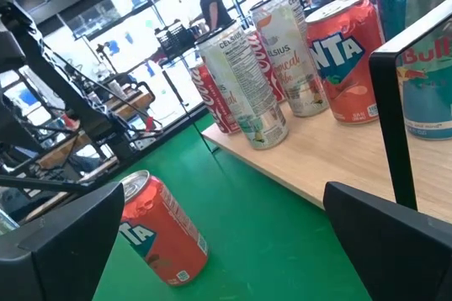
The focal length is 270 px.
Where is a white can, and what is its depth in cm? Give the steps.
Pixel: (227, 54)
Endpoints: (216, 30), (274, 145)
Apparent size = sqrt((274 - 216)**2 + (145 - 30)**2) = 129 px
Actual size ~ 15.4 cm
Depth = focal length * actual size / apparent size = 270 * 15.4 / 129 = 32.2 cm
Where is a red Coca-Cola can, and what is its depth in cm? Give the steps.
Pixel: (201, 76)
Endpoints: (195, 66), (231, 133)
Apparent size = sqrt((231 - 195)**2 + (133 - 66)**2) = 76 px
Actual size ~ 11.9 cm
Depth = focal length * actual size / apparent size = 270 * 11.9 / 76 = 42.3 cm
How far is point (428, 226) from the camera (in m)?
0.070
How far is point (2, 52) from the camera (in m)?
0.322
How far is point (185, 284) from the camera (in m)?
0.301
